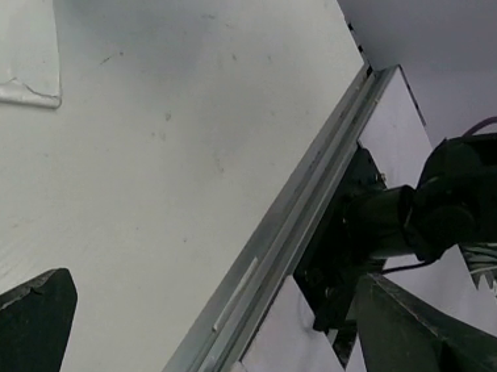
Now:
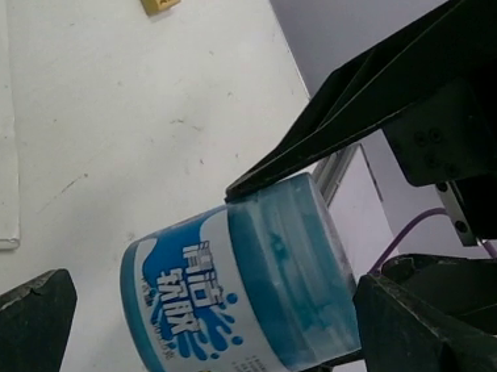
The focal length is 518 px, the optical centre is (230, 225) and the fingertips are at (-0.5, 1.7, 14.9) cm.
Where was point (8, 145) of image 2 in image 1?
[46, 8]
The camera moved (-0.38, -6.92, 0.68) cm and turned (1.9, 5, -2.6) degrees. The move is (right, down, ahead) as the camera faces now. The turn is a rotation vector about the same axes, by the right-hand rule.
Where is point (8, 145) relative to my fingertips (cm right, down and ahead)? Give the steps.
Same point in image 1: (46, 8)
Lens distortion: small
Without the rotation = (46, 8) rotated by (-1.9, -5, 2.6) degrees = (6, 12)
Shift in y = 12 - 145 = -133 px
Pixels from centre = 12 - 225 = -213 px
Depth = (focal length * move down - pixels from centre * move ahead) / shift = (518 * (-6.92) - (-213) * 0.68) / (-133) = (-3584.56 - (-144.84)) / (-133) = -3439.72 / (-133) = 25.9 cm
Right of the camera = (x - centre x) * depth / focal length = (8 - 230) * 25.9 / 518 = -11.1 cm
Down from the camera = (y - centre y) * depth / focal length = (145 - 225) * 25.9 / 518 = -4.0 cm
From the fingertips = (right, down, depth) - fingertips = (-11.1, -4.0, 25.9) - (-0.5, 1.7, 14.9) = (-10.6, -5.7, 11.0) cm
If I closed now, would that point be between the fingertips? no
